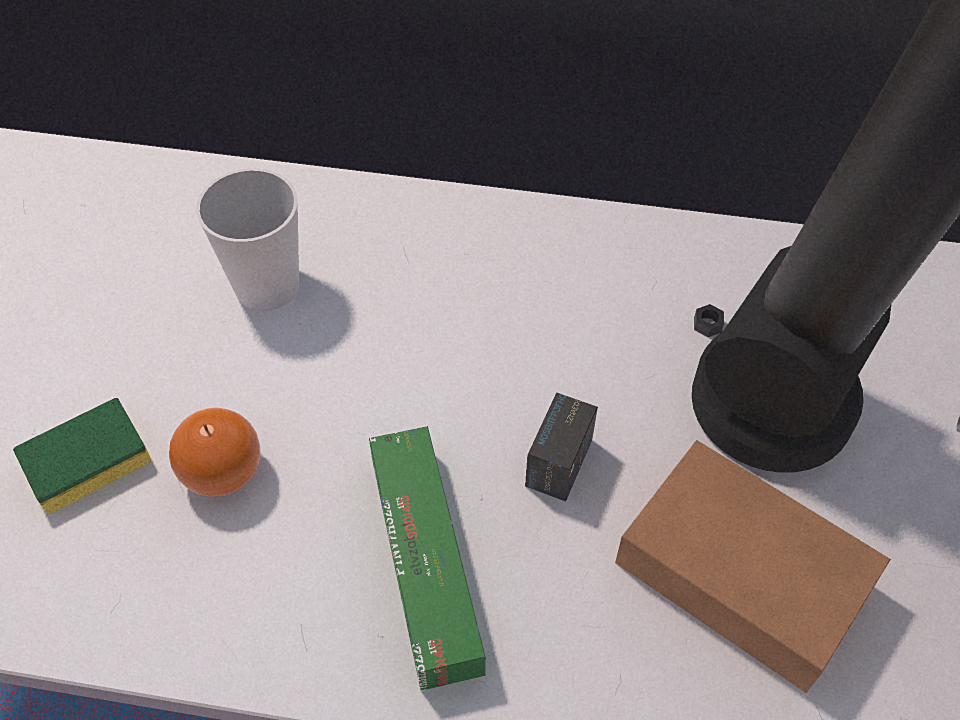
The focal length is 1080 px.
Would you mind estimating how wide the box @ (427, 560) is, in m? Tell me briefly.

0.051 meters wide.

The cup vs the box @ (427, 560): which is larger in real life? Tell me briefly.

That would be the box.

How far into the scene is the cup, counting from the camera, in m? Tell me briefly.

It's 1.012 meters away.

